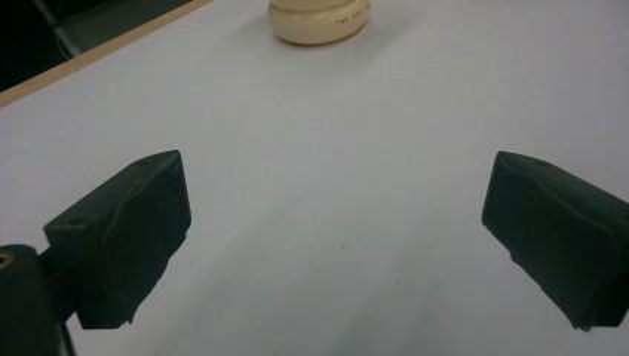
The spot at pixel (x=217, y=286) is 0mm above the work surface.
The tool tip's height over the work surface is 75mm.
